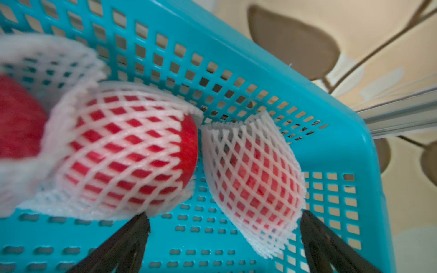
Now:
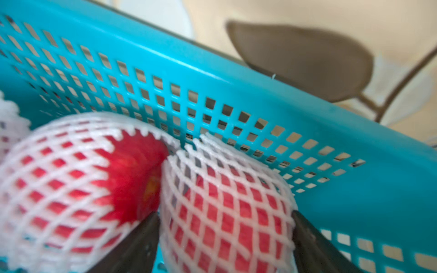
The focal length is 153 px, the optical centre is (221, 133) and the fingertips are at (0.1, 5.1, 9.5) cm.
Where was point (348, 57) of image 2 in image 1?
[326, 50]
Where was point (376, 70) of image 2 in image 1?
[338, 62]
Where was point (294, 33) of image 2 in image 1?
[300, 27]
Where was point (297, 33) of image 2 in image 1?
[301, 28]
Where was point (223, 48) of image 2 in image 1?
[239, 28]
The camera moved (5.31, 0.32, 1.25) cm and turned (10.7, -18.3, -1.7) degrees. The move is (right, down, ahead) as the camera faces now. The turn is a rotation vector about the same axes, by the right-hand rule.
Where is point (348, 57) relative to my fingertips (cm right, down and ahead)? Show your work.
Same point in image 1: (326, 50)
Lens distortion: small
Without the rotation = (326, 50) rotated by (-10.7, 18.3, 1.7) degrees = (408, 68)
Shift in x = 408 − 348 = 60 px
Pixels from centre = 408 − 221 = 187 px
Depth = (focal length × move right − pixels from centre × move ahead) ÷ shift = (153 × 5.31 − 187 × 1.25) ÷ 60 = (812.43 − 233.75) ÷ 60 = 578.68 ÷ 60 = 9.6 cm
Right of the camera ≈ 8.0 cm
Down from the camera ≈ -4.5 cm
From the fingertips = (right, down, depth) − fingertips = (8.0, -4.5, 9.6) − (0.1, 5.1, 9.5) = (7.9, -9.6, 0.1) cm
Between the fingers? no
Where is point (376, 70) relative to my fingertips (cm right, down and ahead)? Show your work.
Same point in image 1: (338, 62)
Lens distortion: small
Without the rotation = (338, 62) rotated by (-10.7, 18.3, 1.7) degrees = (431, 80)
Shift in x = 431 − 376 = 55 px
Pixels from centre = 431 − 221 = 210 px
Depth = (focal length × move right − pixels from centre × move ahead) ÷ shift = (153 × 5.31 − 210 × 1.25) ÷ 55 = (812.43 − 262.5) ÷ 55 = 549.93 ÷ 55 = 10.0 cm
Right of the camera ≈ 10.1 cm
Down from the camera ≈ -3.9 cm
From the fingertips = (right, down, depth) − fingertips = (10.1, -3.9, 10.0) − (0.1, 5.1, 9.5) = (10.0, -9.0, 0.5) cm
Between the fingers? no
